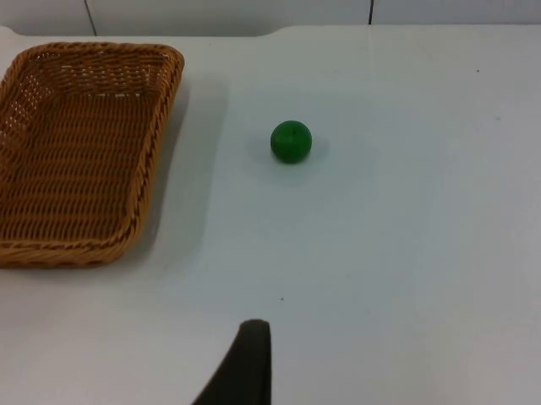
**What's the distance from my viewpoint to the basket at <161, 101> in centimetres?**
53.0

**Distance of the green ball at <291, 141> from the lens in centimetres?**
53.0

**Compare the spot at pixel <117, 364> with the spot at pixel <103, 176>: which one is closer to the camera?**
spot at pixel <117, 364>

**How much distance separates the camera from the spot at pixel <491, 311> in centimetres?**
42.9

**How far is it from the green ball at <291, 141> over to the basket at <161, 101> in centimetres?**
13.9

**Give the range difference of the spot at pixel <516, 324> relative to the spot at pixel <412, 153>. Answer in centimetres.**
-13.2

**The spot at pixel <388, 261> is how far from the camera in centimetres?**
46.5

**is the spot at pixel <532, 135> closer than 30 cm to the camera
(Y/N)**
N.

